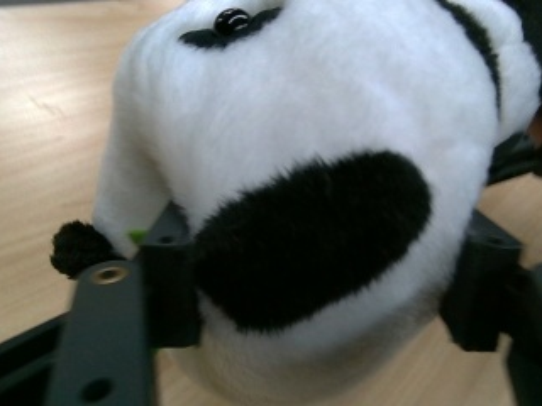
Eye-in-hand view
In terms of distance to the camera, between the point at 41,119 and the point at 180,283 the larger belongs to the point at 41,119.
From where the picture was taken, the point at 397,154 is about 2.9 inches away.
For the point at 327,244 versus the point at 14,54, closer to the camera is the point at 327,244.
Relative to the camera, the point at 342,337 sits at a depth of 3.1 inches.
The depth of the point at 415,300 is 3.1 inches.
In the real scene, the point at 180,283 and the point at 397,154 are separated by 2.0 inches, point to point.
